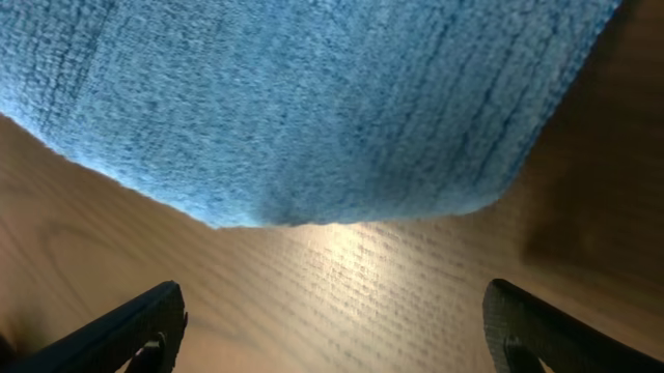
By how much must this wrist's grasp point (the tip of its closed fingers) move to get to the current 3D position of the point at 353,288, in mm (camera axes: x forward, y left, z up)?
(48, -10, -9)

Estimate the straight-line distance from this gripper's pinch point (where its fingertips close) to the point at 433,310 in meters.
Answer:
0.05

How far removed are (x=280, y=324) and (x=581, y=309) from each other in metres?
0.12

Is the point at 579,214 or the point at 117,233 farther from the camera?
the point at 117,233

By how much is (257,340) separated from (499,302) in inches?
5.13

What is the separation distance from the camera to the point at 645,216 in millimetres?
94

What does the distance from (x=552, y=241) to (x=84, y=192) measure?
264mm

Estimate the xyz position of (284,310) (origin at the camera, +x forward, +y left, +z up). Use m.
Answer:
(0.162, 0.021, -0.061)

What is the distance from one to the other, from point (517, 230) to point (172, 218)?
0.17m

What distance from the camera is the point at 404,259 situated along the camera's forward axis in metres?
0.13

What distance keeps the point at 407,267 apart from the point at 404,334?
0.095 feet

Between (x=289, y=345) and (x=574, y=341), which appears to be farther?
(x=289, y=345)

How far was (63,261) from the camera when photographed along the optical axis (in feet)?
0.84

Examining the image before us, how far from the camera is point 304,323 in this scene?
6.23 inches

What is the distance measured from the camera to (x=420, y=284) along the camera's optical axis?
5.06 inches

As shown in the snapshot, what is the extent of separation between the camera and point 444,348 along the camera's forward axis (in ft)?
0.42

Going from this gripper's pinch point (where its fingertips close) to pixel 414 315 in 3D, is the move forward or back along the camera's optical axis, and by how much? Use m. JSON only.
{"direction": "forward", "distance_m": 0.037}

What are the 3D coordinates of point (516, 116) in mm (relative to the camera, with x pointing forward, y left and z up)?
(96, -54, 20)

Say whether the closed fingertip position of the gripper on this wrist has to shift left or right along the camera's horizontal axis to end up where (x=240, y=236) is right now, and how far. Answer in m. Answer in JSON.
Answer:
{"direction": "left", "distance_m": 0.044}

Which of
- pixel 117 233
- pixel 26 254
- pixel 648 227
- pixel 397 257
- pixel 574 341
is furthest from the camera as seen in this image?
pixel 26 254

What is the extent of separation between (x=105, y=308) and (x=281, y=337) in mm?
157

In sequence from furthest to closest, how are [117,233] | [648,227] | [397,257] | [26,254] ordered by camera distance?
[26,254] > [117,233] > [397,257] > [648,227]

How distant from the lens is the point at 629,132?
0.09 m

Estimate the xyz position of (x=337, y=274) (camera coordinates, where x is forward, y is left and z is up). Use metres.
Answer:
(0.145, -0.004, -0.038)

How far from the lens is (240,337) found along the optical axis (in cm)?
18.1

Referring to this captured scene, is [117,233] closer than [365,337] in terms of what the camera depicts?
No

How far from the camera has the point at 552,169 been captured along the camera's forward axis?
0.336ft
